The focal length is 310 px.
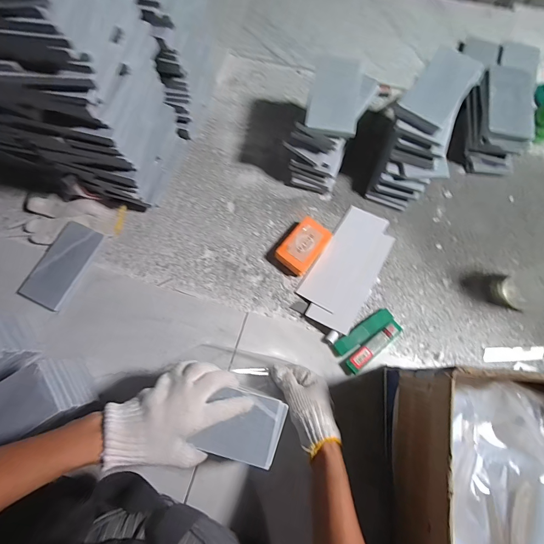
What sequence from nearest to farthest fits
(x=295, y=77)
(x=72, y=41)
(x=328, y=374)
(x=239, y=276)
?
(x=72, y=41) < (x=328, y=374) < (x=239, y=276) < (x=295, y=77)

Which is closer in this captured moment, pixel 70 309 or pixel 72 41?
pixel 72 41

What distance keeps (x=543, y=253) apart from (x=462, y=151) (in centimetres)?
24.9

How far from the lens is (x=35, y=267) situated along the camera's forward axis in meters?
0.56

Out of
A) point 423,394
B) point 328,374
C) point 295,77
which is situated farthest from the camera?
point 295,77

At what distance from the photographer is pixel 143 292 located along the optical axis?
55.3 centimetres

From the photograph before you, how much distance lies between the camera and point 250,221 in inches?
23.73

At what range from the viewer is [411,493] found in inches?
13.88

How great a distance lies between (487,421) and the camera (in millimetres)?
410

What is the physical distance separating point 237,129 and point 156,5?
266 millimetres

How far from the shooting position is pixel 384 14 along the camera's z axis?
75.7 cm

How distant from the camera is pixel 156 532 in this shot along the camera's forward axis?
32.8 centimetres

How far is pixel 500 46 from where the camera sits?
699mm

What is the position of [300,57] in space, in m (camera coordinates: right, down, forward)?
(0.065, -0.486, 0.715)

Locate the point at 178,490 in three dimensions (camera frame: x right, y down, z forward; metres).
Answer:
(-0.134, 0.314, 0.452)

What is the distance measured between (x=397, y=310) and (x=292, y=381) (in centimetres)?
23.9

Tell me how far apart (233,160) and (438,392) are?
53.8 cm

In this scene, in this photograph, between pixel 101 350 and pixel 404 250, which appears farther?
pixel 404 250

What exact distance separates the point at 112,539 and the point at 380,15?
3.535 ft

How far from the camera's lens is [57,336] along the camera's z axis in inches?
20.22

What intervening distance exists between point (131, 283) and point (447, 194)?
62.6cm

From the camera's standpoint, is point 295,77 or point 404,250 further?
point 295,77

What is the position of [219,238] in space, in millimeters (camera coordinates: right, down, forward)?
(-99, -62, 590)
